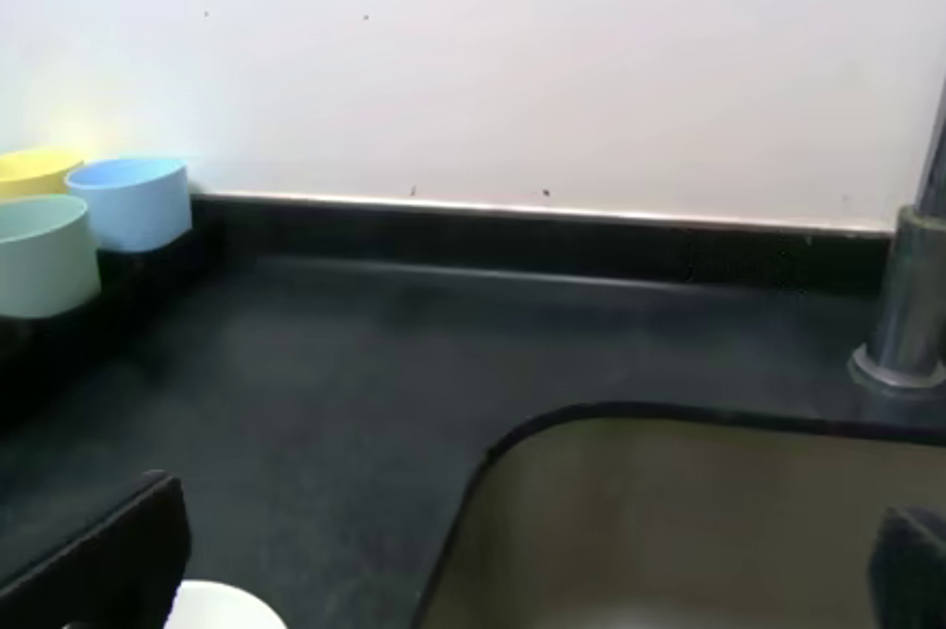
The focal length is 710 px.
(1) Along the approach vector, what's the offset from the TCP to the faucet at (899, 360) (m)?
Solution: Roughly 0.238 m.
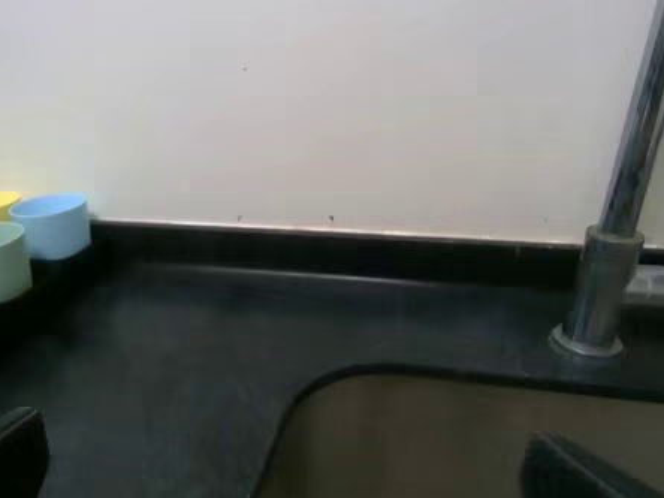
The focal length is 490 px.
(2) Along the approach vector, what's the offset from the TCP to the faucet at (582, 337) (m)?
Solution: Roughly 0.230 m.
